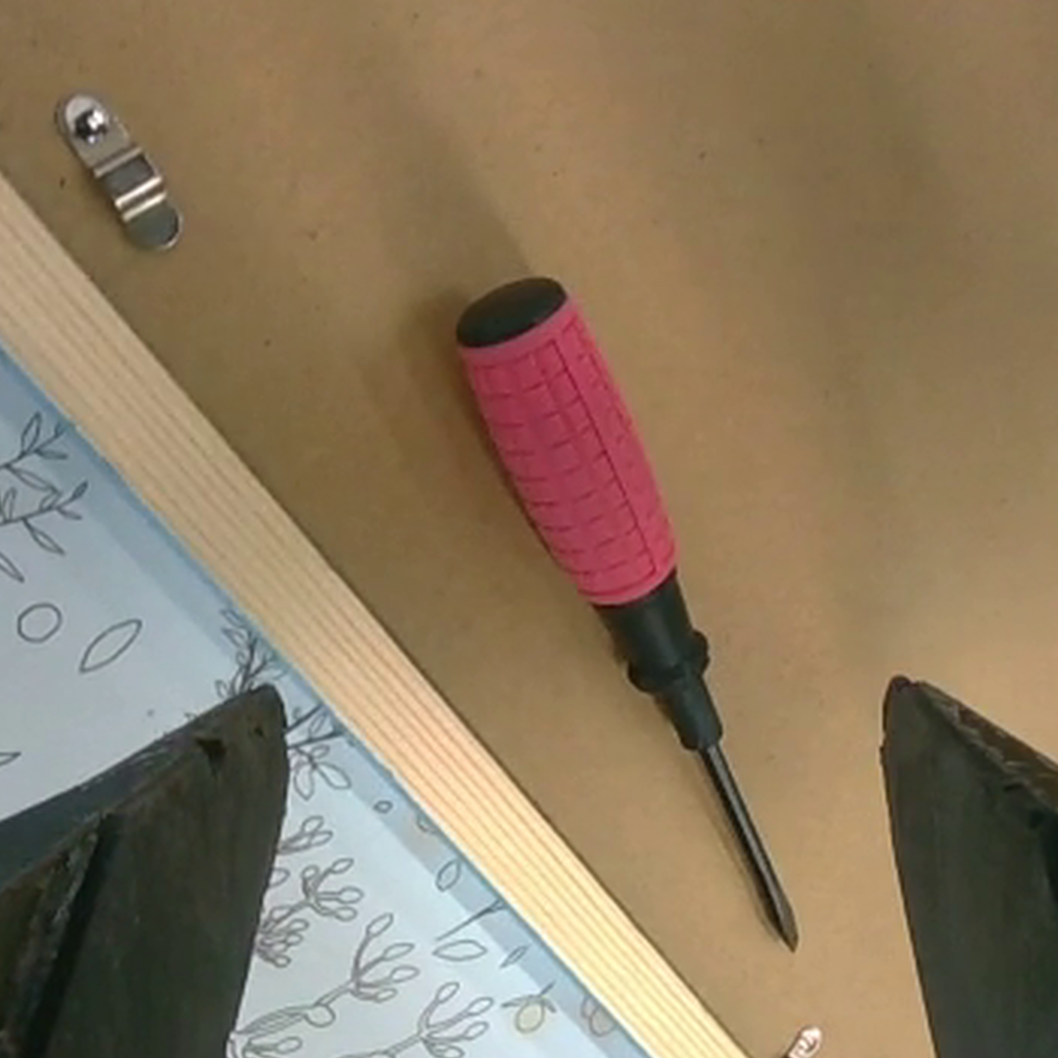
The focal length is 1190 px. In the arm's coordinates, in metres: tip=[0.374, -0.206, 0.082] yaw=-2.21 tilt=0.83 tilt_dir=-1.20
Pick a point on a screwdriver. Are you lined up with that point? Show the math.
Screwdriver: at (566, 445)
Going straight down, the gripper lands at: (397, 617)
Error right in the image ≈ 0.023 m
Error up in the image ≈ 0.030 m
Image right, in the arm's axes = (cos(yaw), sin(yaw)) = (cos(-2.21), sin(-2.21)) = (-0.597, -0.803)
Image up, in the arm's axes = (-sin(yaw), cos(yaw)) = (0.803, -0.597)
Move = error right × image right + error up × image up = 0.023 × (-0.597, -0.803) + 0.030 × (0.803, -0.597) = (0.010, -0.036) m
Goal = tip + move = (0.374, -0.206) + (0.010, -0.036) = (0.384, -0.242) m
Distance to move = √(0.010² + (-0.036)²) = 0.037 m
Lined up (within 0.02 m)? 0.037 ≥ 0.02, so no
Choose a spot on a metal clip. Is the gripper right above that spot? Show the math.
Metal clip: at (131, 179)
Going straight down, the gripper lands at: (397, 617)
Error right in the image ≈ -0.040 m
Error up in the image ≈ 0.069 m
Image right, in the arm's axes = (cos(yaw), sin(yaw)) = (cos(-2.21), sin(-2.21)) = (-0.597, -0.803)
Image up, in the arm's axes = (-sin(yaw), cos(yaw)) = (0.803, -0.597)
Move = error right × image right + error up × image up = -0.040 × (-0.597, -0.803) + 0.069 × (0.803, -0.597) = (0.079, -0.009) m
Goal = tip + move = (0.374, -0.206) + (0.079, -0.009) = (0.453, -0.215) m
Distance to move = √(0.079² + (-0.009)²) = 0.080 m
Lined up (within 0.02 m)? 0.080 ≥ 0.02, so no
